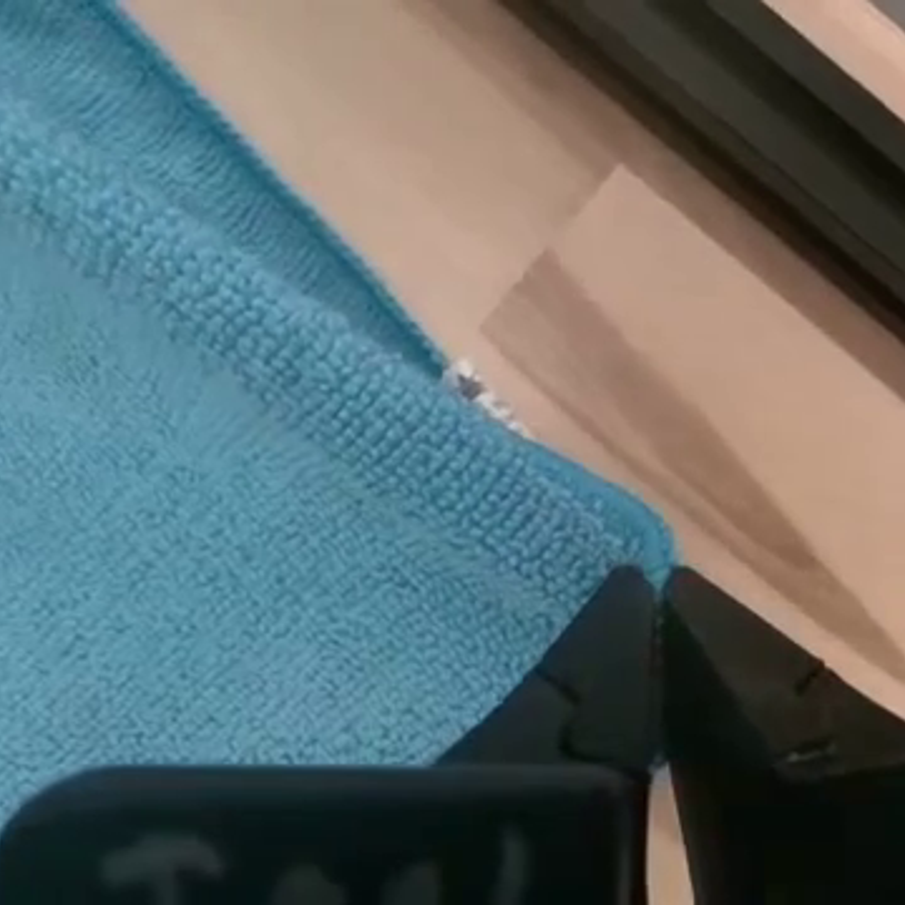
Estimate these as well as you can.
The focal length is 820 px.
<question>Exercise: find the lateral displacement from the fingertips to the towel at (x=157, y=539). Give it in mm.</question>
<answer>left: 79 millimeters</answer>
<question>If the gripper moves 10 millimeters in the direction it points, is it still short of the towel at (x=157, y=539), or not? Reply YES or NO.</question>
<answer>YES</answer>
